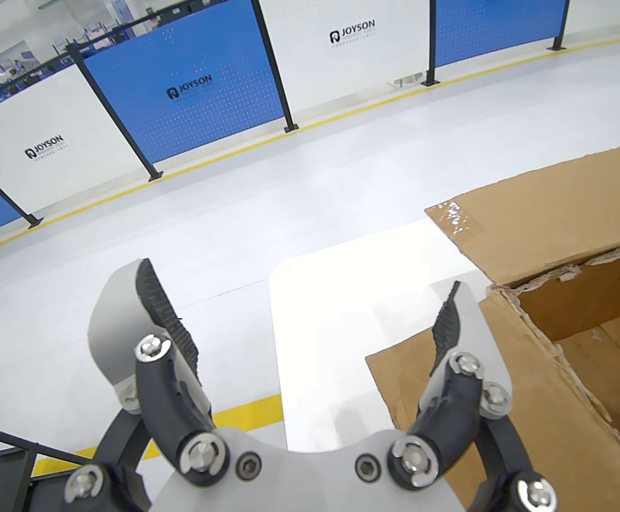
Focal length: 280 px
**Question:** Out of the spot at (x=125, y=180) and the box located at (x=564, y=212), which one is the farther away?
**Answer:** spot at (x=125, y=180)

